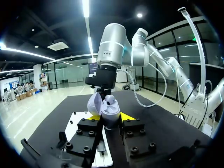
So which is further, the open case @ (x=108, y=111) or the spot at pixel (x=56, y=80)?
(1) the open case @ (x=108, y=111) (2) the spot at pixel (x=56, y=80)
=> (2) the spot at pixel (x=56, y=80)
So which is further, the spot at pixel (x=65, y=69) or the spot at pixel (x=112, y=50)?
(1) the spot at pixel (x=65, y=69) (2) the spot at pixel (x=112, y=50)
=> (1) the spot at pixel (x=65, y=69)
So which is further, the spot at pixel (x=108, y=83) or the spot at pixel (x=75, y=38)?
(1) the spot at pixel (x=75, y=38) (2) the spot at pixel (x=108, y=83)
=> (1) the spot at pixel (x=75, y=38)
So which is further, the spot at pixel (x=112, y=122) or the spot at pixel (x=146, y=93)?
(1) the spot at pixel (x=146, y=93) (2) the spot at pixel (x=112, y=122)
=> (1) the spot at pixel (x=146, y=93)
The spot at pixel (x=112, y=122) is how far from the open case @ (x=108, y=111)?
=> 0.02 m.
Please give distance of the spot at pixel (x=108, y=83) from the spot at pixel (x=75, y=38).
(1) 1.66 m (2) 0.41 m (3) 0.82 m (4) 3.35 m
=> (4) 3.35 m
